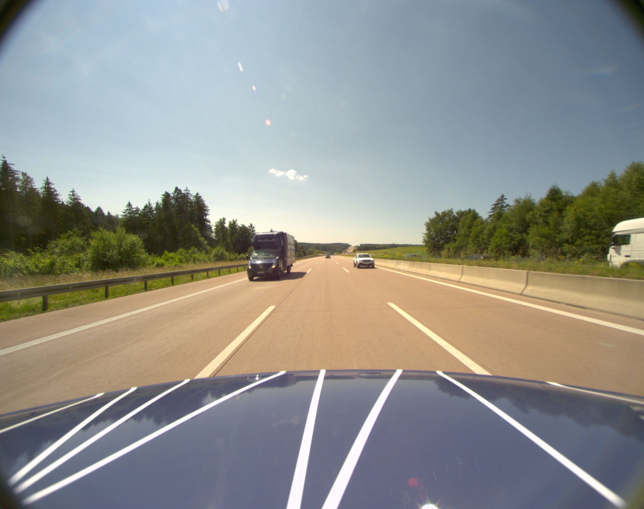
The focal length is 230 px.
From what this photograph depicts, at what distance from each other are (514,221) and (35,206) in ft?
431

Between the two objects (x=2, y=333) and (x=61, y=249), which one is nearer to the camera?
(x=2, y=333)

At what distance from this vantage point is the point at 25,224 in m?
71.6

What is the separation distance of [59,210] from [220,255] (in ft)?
221

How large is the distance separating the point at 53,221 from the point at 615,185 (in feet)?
462

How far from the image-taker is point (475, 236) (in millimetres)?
56672

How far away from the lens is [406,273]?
17620 millimetres

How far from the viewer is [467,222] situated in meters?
65.4

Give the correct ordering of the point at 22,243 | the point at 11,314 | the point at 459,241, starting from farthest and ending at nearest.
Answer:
1. the point at 22,243
2. the point at 459,241
3. the point at 11,314

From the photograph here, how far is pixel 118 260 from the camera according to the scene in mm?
26184

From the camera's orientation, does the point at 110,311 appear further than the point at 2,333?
Yes

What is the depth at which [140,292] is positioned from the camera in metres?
11.3

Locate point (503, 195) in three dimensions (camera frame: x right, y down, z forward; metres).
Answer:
(58.64, -19.93, 73.44)

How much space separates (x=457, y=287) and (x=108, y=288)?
14870mm

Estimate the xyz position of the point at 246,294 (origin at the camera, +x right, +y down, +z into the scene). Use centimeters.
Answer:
(-335, 162, 985)

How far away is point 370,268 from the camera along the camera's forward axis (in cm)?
2398

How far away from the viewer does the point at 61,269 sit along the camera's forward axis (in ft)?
71.9

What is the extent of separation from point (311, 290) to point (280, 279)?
4.94 metres

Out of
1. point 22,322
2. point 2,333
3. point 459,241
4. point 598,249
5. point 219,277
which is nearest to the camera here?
point 2,333

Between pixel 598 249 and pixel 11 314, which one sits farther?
pixel 598 249

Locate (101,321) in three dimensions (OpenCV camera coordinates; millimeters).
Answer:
(-6072, 1757, 6198)

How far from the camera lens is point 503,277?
8.48 m

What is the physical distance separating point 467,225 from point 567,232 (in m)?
32.5
